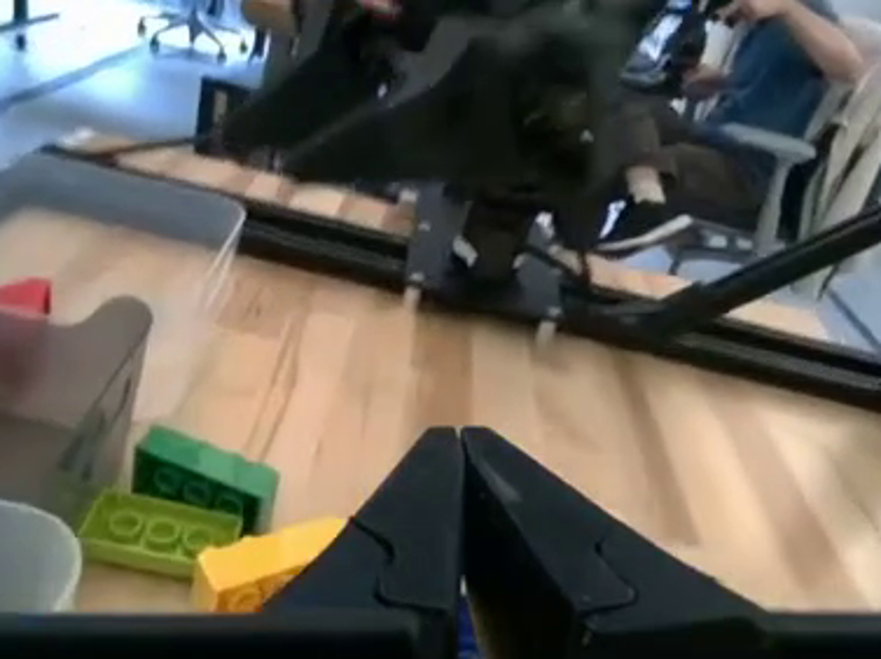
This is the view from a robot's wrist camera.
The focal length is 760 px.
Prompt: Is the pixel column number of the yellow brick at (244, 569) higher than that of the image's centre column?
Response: No

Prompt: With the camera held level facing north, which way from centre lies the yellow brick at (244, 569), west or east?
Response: West

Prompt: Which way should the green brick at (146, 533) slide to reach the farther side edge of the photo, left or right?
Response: Right

